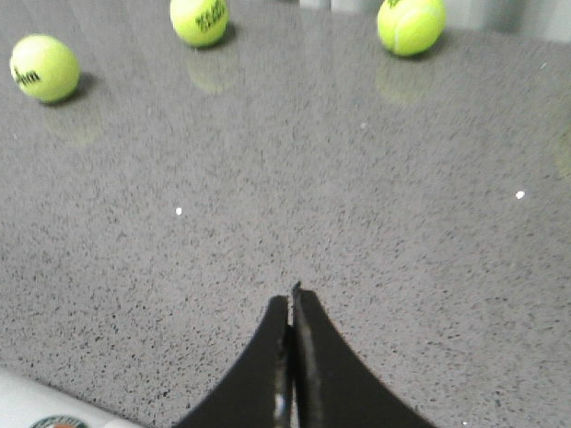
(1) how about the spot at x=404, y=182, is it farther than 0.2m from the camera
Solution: yes
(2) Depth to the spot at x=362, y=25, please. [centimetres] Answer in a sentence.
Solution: Looking through the camera, the spot at x=362, y=25 is about 55.7cm away.
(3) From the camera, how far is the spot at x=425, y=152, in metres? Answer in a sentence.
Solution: Seen from the camera, the spot at x=425, y=152 lies at a depth of 0.401m.
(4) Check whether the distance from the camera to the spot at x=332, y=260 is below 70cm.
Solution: yes
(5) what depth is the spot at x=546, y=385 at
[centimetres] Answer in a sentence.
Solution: The spot at x=546, y=385 is at a depth of 26.4cm.
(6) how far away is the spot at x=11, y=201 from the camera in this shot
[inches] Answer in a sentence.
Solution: The camera sees the spot at x=11, y=201 at a depth of 16.4in.
